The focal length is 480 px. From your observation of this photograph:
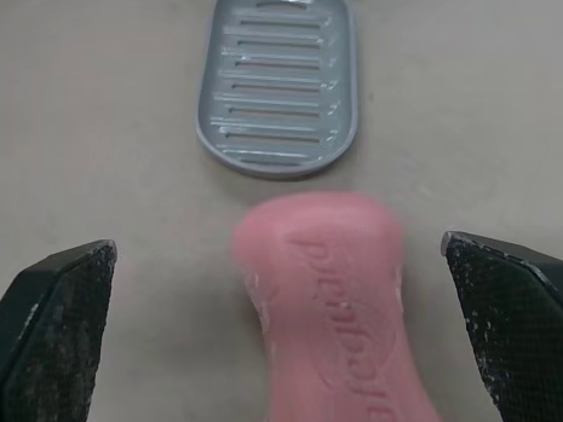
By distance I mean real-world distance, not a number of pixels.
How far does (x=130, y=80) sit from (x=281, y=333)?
0.117 m

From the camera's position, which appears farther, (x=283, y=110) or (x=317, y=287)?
(x=283, y=110)

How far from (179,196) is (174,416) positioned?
67mm

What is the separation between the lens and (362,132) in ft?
0.568

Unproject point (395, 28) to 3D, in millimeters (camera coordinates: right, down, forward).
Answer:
(47, -76, 202)

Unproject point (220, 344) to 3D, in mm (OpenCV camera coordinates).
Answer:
(-17, 37, 132)

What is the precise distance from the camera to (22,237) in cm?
14.3

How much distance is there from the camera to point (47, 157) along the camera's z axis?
0.520ft

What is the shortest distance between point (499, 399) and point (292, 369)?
44 mm

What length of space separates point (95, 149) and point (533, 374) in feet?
0.467

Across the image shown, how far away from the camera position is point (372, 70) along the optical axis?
0.188m

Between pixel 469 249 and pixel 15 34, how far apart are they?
0.627 ft

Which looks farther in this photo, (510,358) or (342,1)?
(342,1)

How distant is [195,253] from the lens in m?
0.145

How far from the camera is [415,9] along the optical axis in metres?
0.210

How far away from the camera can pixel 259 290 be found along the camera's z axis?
4.90 inches

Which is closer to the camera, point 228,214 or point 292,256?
point 292,256

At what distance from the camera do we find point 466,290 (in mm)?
98

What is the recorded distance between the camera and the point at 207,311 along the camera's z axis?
136mm

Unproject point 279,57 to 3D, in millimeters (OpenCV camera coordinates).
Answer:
(-1, -61, 191)

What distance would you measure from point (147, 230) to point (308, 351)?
0.065 meters

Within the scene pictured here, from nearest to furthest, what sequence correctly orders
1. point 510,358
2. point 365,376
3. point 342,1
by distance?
point 510,358 → point 365,376 → point 342,1

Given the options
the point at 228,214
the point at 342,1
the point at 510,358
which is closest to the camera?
the point at 510,358
